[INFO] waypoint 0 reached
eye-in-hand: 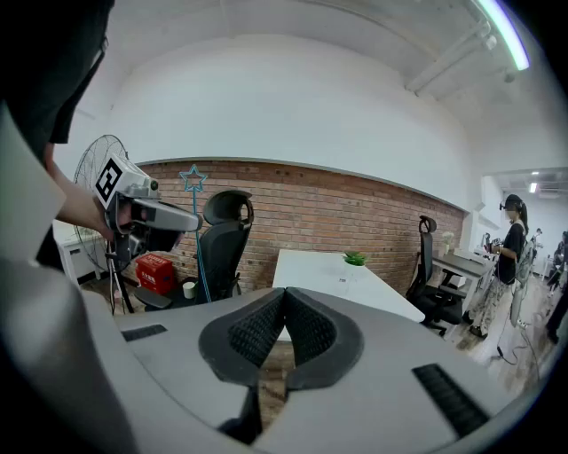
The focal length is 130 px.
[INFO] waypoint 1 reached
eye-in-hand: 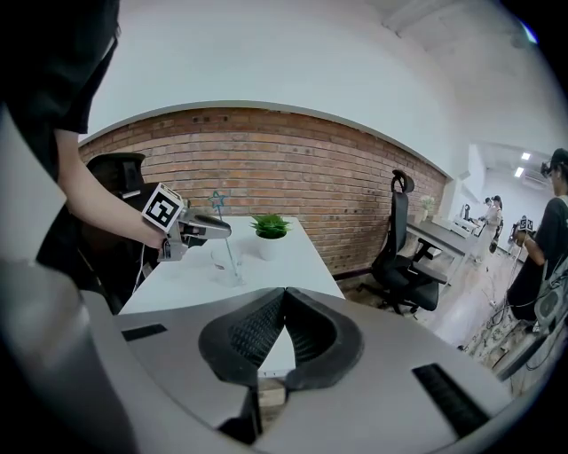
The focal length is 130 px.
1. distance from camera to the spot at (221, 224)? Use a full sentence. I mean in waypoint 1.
The range from the camera to the spot at (221, 224) is 32.1 centimeters.
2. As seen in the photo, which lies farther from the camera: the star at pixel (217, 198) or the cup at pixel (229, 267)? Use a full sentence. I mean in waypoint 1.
Between the star at pixel (217, 198) and the cup at pixel (229, 267), the object deeper in the scene is the star.
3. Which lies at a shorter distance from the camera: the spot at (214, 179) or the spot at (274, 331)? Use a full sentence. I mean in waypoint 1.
Looking at the spot at (214, 179) and the spot at (274, 331), the camera sits closer to the spot at (274, 331).
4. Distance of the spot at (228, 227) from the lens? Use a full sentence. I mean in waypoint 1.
The camera depth at the spot at (228, 227) is 31.2 centimeters.
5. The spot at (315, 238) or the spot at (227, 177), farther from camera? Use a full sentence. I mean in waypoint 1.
Between the spot at (315, 238) and the spot at (227, 177), the more distant from the lens is the spot at (315, 238).
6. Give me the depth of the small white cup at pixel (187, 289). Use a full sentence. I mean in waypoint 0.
Relative to the camera, the small white cup at pixel (187, 289) sits at a depth of 73.5 centimeters.
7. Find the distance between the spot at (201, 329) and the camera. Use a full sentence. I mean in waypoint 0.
The depth of the spot at (201, 329) is 4.2 centimeters.
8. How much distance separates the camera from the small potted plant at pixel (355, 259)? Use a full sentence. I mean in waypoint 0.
The z-distance from the camera to the small potted plant at pixel (355, 259) is 63.3 centimeters.
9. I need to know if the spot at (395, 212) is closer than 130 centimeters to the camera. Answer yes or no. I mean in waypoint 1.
yes
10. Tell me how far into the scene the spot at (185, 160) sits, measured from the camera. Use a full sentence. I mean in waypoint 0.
The spot at (185, 160) lies at roughly 92.9 centimeters from the camera.
